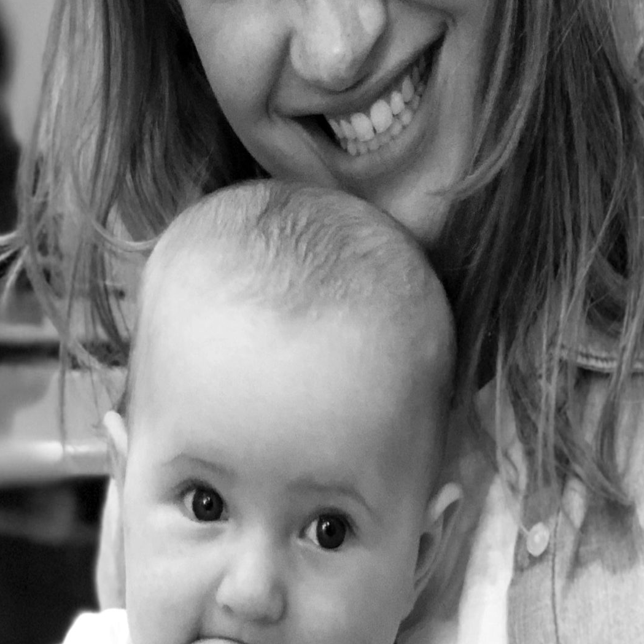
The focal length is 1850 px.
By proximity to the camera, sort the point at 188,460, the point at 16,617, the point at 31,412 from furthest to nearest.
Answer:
the point at 31,412 → the point at 16,617 → the point at 188,460

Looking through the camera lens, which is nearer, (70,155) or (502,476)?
(502,476)

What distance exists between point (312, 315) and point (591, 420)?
197mm

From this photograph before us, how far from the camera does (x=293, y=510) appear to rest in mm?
1083

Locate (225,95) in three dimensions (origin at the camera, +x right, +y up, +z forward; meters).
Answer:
(-0.06, 0.15, 1.23)

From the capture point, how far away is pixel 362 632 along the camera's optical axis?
1.09m

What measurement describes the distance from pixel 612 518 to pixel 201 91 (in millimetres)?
476

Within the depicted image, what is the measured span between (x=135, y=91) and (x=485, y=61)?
32cm

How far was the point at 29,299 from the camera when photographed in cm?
322

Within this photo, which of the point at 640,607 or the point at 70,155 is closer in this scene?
the point at 640,607

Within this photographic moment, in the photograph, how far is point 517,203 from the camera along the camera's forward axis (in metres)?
1.19

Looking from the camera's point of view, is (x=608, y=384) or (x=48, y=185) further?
(x=48, y=185)

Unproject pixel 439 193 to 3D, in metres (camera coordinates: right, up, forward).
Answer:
(0.08, 0.08, 1.18)

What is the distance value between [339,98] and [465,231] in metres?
0.12

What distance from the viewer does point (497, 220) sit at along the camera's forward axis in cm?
119

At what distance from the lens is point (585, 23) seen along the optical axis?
3.92 feet

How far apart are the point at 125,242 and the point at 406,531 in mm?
361

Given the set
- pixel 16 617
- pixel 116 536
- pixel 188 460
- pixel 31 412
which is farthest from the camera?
pixel 31 412

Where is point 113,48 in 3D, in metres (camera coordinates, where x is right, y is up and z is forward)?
(-0.15, 0.20, 1.37)

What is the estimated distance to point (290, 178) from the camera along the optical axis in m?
1.27

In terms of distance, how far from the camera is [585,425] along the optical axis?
1158 mm

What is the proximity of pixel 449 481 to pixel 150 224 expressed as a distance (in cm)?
32

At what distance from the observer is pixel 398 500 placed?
43.6 inches
